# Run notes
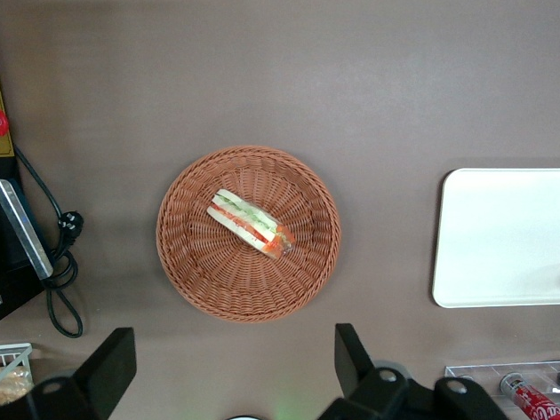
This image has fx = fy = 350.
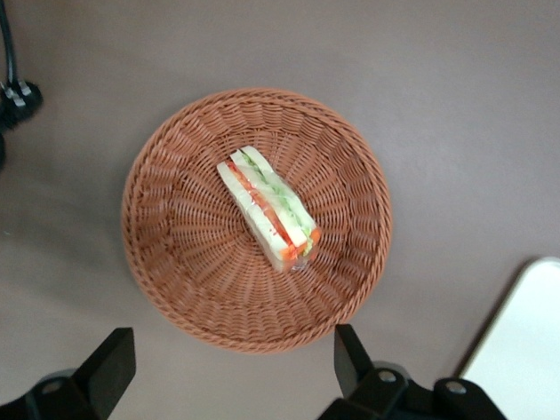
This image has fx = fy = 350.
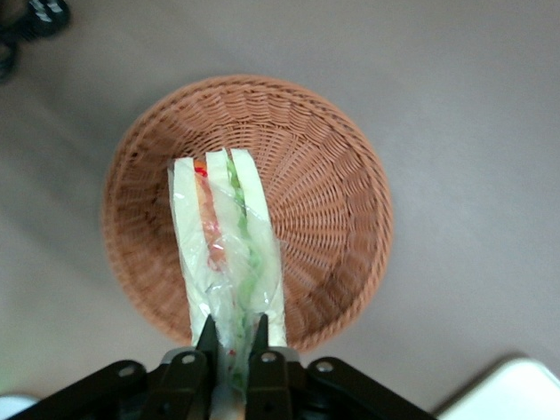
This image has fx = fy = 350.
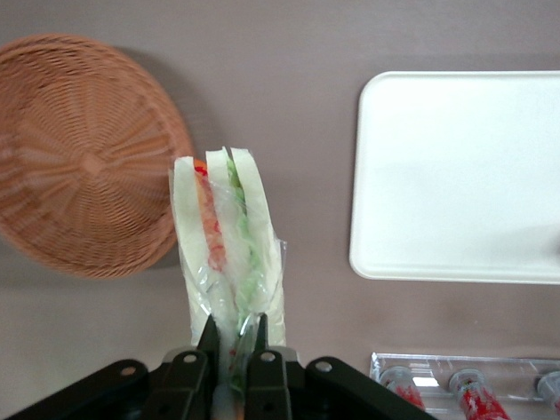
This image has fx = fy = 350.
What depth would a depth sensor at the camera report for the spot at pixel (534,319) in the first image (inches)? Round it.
about 27 in
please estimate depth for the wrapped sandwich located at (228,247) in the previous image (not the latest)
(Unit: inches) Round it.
about 6 in
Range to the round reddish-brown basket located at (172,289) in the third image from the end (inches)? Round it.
about 16 in
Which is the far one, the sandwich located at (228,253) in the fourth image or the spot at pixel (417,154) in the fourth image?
the spot at pixel (417,154) in the fourth image
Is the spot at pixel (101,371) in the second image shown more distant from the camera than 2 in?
yes
